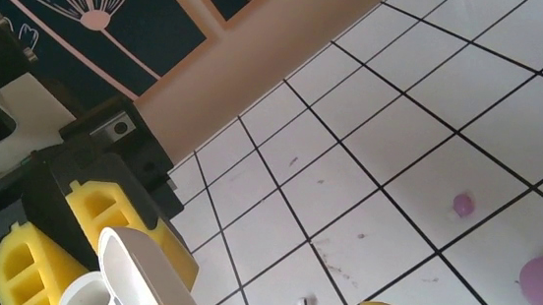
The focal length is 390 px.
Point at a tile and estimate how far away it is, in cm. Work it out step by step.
Location: (452, 169)
Opposite edges: (413, 219), (491, 161)
Apparent size = √((491 − 413)² + (219 − 161)²) = 97 px
True size ≈ 9.4 cm
Distance = focal length × true size / apparent size = 390 × 9.4 / 97 = 37.8 cm
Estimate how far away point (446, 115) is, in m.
0.438
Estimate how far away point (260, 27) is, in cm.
67.6
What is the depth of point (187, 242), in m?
0.567
